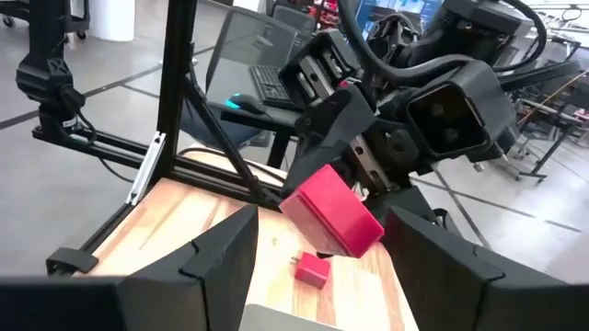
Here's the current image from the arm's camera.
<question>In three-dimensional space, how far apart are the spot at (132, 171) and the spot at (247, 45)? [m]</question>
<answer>The distance is about 1.32 m.</answer>
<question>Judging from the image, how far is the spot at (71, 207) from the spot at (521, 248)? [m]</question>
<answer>Close to 3.58 m.</answer>
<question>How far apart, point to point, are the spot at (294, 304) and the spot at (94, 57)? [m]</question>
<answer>About 4.34 m.</answer>
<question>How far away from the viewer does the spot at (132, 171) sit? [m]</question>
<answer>Approximately 0.68 m.</answer>
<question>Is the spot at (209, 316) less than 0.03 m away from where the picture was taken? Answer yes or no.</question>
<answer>no</answer>
